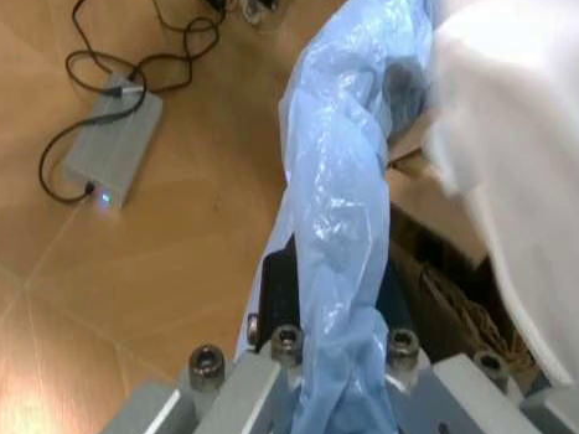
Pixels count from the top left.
Operator: The point at 260,55 to the point at 222,210, how far? In cm, please. Leave out the unit.
Robot: 49.9
Operator: What distance separates the point at 41,210 from the camera? In cm, please. Leave out the unit.
Robot: 85.6
Operator: From the camera's point of view, which is nearer: the point at 260,55 or the point at 222,210?
Robot: point at 222,210
Operator: camera-to-point at 229,110 minus camera-to-point at 8,231? In cm, please. Leave out the unit.
Robot: 37.7
Operator: Determine whether the point at 237,89 is located at a distance greater than 200 centimetres from the camera.
Robot: no
Operator: From the camera's point of view, is the point at 161,149 more than 76 centimetres away?
Robot: yes
Operator: Give the 3D distance separating the point at 237,89 and the point at 8,231. In cm, please. Leave out the unit.
Robot: 66.8
Operator: How far are the point at 229,110 and the point at 41,210 from each other? In cm, please. Leave out the unit.
Robot: 53.4
